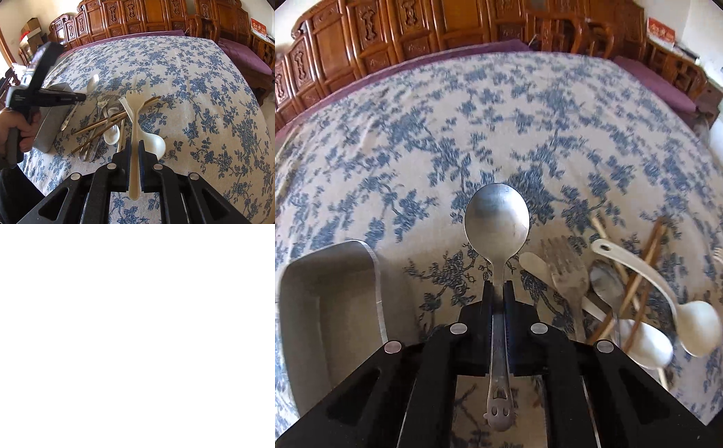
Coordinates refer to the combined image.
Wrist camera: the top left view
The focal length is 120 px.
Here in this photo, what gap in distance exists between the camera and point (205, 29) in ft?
2.033

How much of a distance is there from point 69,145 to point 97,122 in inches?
3.38

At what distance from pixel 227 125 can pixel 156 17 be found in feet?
4.151

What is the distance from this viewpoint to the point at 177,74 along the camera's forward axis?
305 millimetres

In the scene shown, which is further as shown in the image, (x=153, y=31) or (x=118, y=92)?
(x=153, y=31)

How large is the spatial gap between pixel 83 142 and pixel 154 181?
200 millimetres

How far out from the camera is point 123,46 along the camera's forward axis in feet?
1.708

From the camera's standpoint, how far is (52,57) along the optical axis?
12.6 cm

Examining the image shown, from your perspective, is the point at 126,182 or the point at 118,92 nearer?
the point at 126,182

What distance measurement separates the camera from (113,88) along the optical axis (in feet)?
1.023

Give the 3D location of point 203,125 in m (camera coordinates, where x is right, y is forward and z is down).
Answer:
(0.127, 0.199, 0.025)

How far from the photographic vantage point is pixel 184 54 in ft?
1.252

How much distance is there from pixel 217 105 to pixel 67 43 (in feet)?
6.434

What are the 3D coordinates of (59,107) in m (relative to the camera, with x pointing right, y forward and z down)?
(-0.205, 0.258, -0.014)

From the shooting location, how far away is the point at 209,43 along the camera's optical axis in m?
0.447

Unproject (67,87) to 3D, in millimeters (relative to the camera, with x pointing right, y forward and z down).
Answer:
(-200, 289, -73)

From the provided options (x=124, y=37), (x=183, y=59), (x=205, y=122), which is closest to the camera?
(x=205, y=122)

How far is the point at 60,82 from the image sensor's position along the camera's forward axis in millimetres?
437

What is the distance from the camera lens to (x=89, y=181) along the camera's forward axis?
0.205 ft

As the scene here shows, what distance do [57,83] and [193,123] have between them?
56.3cm

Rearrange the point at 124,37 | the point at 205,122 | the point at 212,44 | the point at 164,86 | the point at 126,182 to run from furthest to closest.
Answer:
the point at 124,37 → the point at 212,44 → the point at 164,86 → the point at 205,122 → the point at 126,182

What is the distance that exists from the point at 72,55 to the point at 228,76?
3.015 feet

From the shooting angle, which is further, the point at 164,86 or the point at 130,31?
the point at 130,31
